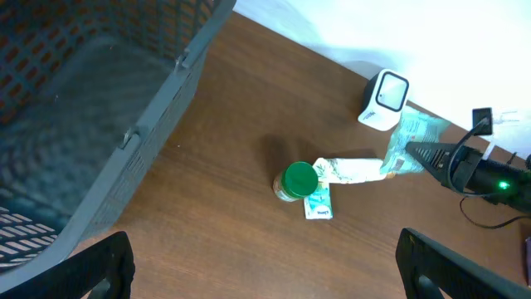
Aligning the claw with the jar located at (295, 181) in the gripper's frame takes 5 cm to the right and 20 cm down.
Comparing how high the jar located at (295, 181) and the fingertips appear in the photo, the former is higher.
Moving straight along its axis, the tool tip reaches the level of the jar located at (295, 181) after 35 cm.
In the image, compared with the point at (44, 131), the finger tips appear lower.
